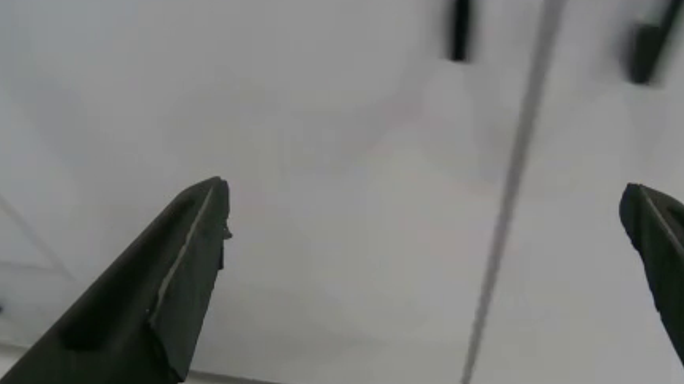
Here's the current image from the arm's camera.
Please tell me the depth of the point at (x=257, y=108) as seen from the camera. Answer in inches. 14.1
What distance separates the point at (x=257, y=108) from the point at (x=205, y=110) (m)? 0.037
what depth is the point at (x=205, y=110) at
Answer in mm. 365
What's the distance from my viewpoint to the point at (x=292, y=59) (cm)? 32.2
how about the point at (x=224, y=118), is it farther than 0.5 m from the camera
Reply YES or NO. NO.
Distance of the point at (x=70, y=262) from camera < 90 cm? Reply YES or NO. YES.
